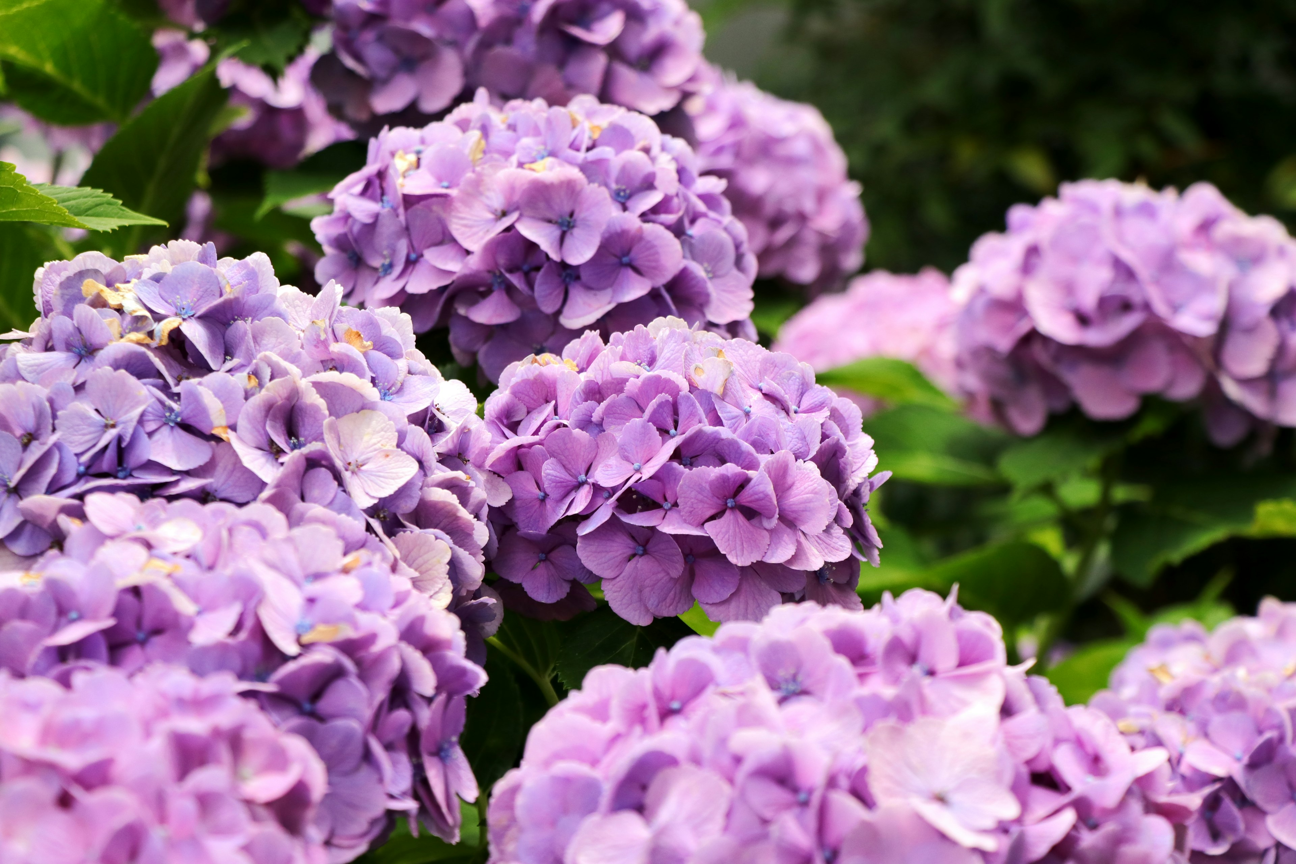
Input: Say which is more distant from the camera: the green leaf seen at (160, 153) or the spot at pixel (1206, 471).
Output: My answer is the spot at pixel (1206, 471).
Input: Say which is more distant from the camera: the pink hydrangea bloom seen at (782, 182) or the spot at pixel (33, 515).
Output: My answer is the pink hydrangea bloom seen at (782, 182).
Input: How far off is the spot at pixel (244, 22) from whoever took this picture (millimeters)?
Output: Close to 777 millimeters.
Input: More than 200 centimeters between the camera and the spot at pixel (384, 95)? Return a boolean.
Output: false
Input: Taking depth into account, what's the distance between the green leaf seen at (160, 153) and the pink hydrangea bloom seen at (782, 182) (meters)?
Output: approx 0.273 meters
